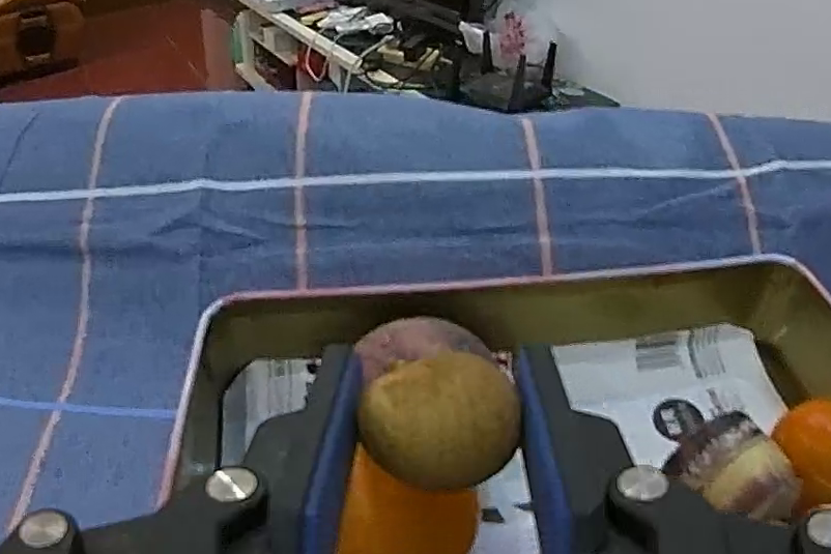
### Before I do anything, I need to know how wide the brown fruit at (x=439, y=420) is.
28 mm

